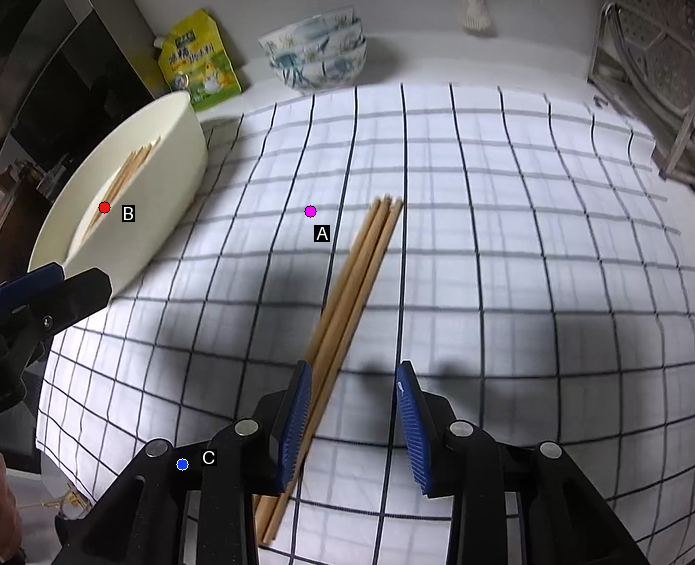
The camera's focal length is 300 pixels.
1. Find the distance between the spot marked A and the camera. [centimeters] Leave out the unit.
22.3
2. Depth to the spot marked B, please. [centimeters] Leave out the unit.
29.4
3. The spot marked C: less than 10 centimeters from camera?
Yes.
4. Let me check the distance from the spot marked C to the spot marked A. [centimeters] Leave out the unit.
19.2
